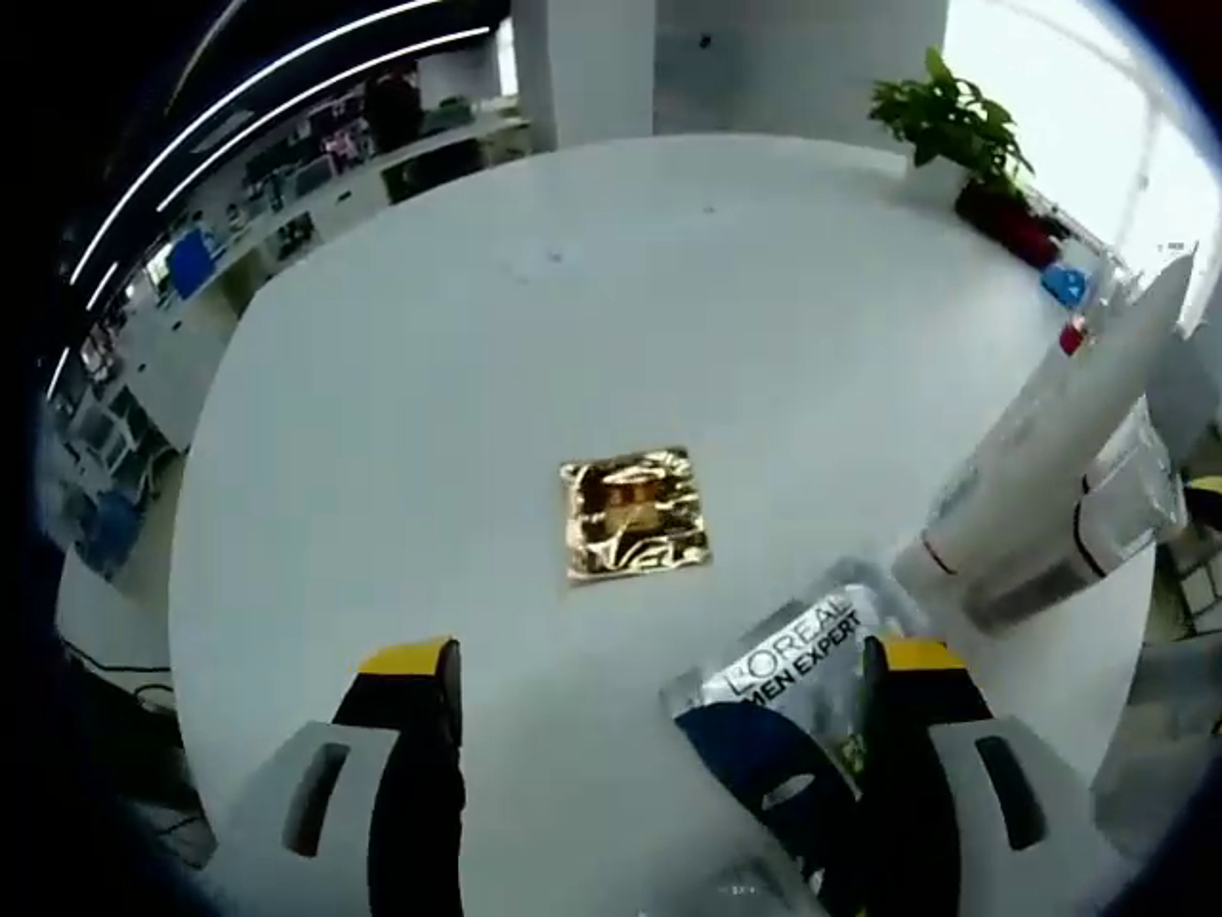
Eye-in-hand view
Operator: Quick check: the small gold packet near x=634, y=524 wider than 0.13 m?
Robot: no
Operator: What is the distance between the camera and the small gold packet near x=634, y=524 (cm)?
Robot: I'd estimate 18.3 cm.
